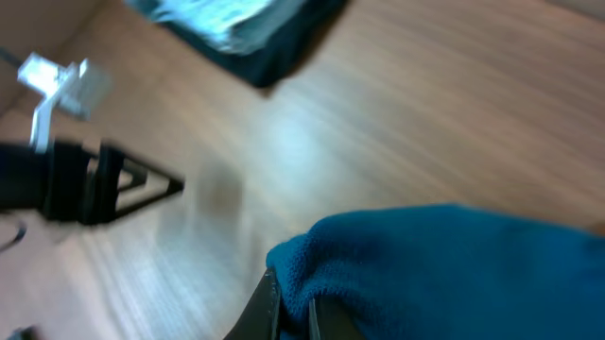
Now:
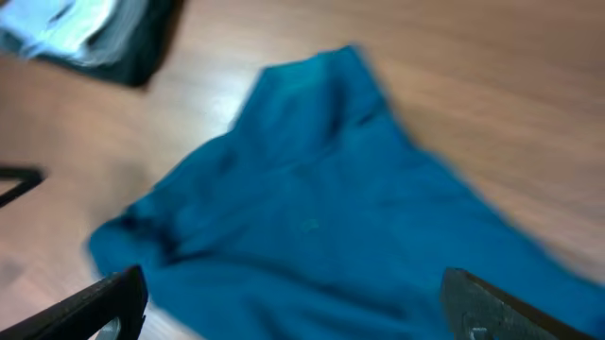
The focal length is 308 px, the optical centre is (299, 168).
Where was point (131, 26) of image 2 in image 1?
[279, 24]
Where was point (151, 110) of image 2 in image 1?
[268, 117]
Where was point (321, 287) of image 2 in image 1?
out of view
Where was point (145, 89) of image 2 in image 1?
[267, 93]
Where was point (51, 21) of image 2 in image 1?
out of view
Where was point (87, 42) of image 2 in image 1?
[233, 28]
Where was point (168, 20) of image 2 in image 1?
[316, 28]
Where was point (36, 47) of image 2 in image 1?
[170, 13]
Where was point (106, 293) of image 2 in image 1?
on the gripper
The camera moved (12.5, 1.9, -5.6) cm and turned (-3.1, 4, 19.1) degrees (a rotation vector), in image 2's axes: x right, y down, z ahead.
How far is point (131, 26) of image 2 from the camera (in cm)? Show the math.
In image 1: (279, 24)
Lens distortion: small
Corrected for the turn = (279, 24) rotated by (3.1, -4, -19.1) degrees = (206, 20)
Parallax in x = 206 - 131 = 75 px
Pixels from centre = 206 - 299 = -93 px
Depth = (focal length * move right - pixels from centre * move ahead) / parallax = (308 * 12.5 - (-93) * (-5.6)) / 75 = (3850 - 520.8) / 75 = 3329.2 / 75 = 44.4 cm
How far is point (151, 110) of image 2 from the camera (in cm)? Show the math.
In image 1: (268, 117)
Lens distortion: small
Corrected for the turn = (268, 117) rotated by (3.1, -4, -19.1) degrees = (228, 116)
Parallax in x = 228 - 151 = 77 px
Pixels from centre = 228 - 299 = -71 px
Depth = (focal length * move right - pixels from centre * move ahead) / parallax = (308 * 12.5 - (-71) * (-5.6)) / 77 = (3850 - 397.6) / 77 = 3452.4 / 77 = 44.8 cm
